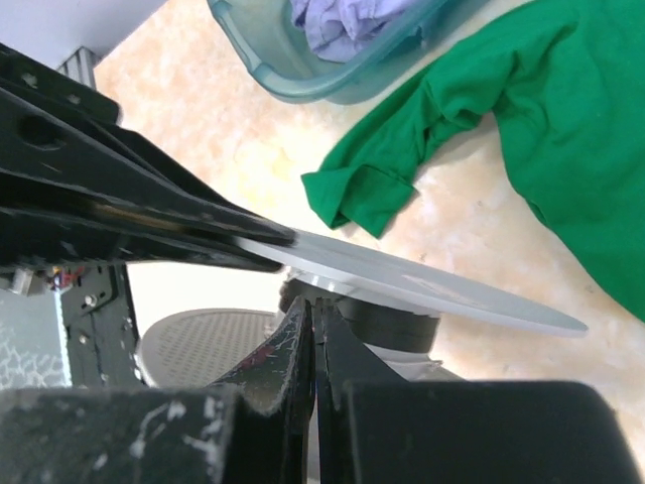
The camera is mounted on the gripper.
I want to know the distance between the gripper fingertips and the green cloth at pixel (612, 80). about 0.250 m
